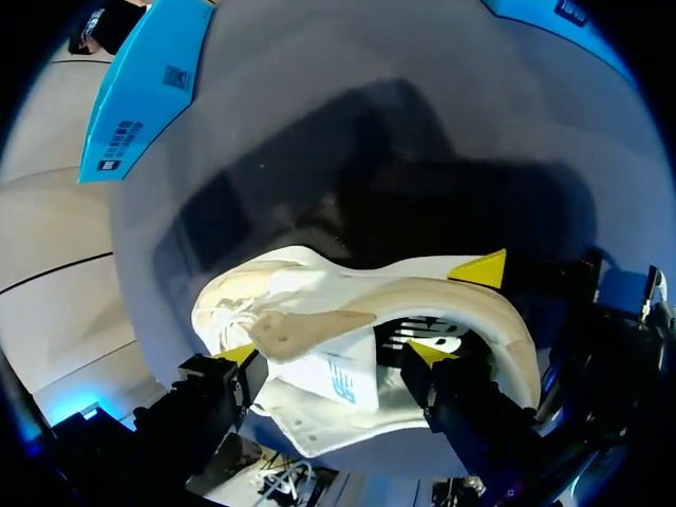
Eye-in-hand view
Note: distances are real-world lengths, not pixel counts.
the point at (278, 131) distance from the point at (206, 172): 11cm.
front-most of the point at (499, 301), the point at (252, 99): The point at (499, 301).
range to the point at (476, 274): 11cm.
